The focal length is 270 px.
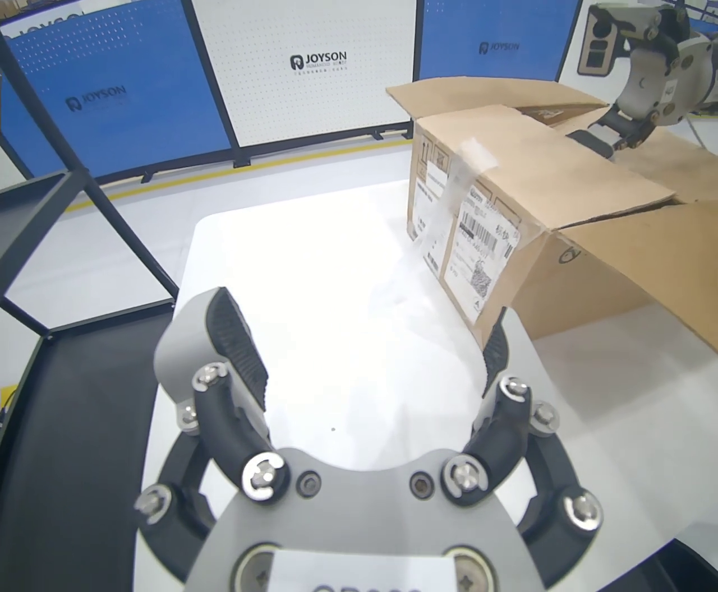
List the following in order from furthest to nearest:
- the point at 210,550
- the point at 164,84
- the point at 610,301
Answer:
the point at 164,84 > the point at 610,301 > the point at 210,550

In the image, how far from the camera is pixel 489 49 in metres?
2.155

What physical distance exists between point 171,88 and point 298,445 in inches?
97.51

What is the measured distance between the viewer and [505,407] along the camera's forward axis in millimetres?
75

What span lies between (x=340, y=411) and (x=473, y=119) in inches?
13.54

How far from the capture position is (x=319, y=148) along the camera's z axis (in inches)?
92.11

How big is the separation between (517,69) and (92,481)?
3.632 metres

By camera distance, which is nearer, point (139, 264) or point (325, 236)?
point (325, 236)

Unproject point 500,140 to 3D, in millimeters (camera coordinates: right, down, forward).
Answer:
(131, -151, 254)

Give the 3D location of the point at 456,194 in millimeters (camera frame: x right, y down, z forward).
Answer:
(91, -101, 265)

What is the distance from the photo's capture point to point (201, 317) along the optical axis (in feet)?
0.297

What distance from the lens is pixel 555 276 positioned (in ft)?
0.709

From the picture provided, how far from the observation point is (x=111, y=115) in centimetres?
168.9

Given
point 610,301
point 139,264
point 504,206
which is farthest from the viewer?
point 139,264

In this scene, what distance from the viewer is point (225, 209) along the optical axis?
68.94 inches

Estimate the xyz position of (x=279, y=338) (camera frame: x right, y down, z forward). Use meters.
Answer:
(-0.100, 0.050, 0.313)

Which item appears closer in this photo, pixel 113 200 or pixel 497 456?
pixel 497 456

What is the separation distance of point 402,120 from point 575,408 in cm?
274.9

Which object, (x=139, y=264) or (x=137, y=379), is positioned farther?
(x=139, y=264)

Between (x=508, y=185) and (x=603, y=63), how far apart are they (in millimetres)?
206

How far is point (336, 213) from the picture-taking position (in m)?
0.475

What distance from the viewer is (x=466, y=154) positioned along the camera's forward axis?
0.237 m

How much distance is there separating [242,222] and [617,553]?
1.982 ft
